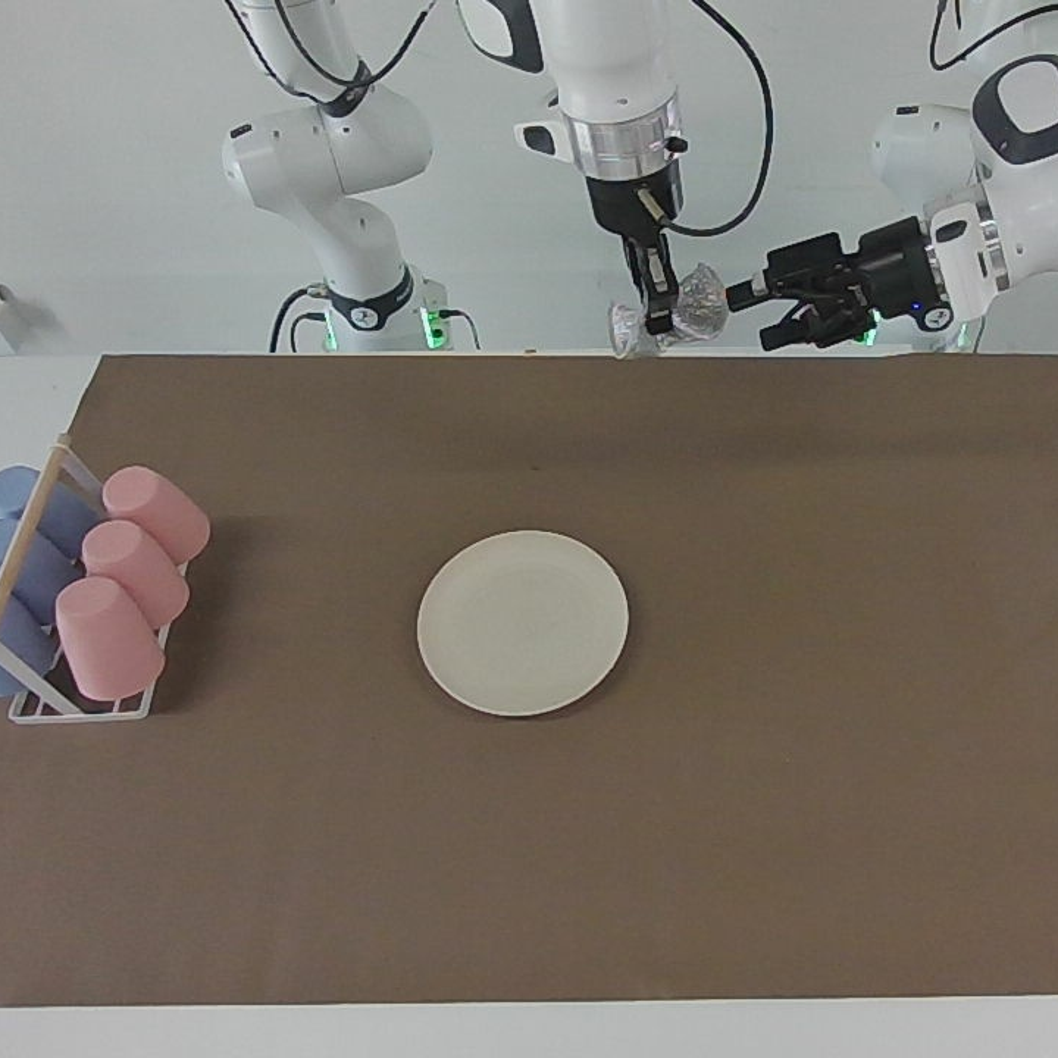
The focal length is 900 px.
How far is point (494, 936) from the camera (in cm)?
81.2
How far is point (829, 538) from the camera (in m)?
1.073
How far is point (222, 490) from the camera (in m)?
1.099
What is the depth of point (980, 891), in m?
0.841
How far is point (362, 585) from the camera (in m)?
1.023
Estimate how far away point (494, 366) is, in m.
1.231
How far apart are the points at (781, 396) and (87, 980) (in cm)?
97.5
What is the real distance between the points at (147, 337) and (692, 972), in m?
1.852
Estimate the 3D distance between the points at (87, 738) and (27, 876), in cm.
13.4
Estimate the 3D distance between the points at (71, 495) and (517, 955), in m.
0.655
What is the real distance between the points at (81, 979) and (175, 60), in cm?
141.4
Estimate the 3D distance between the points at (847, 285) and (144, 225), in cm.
158.7
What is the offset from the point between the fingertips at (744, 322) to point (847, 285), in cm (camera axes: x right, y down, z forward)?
7.9, -1.7, -5.7
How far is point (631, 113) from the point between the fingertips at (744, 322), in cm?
22.5
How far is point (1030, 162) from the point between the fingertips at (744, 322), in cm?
25.5
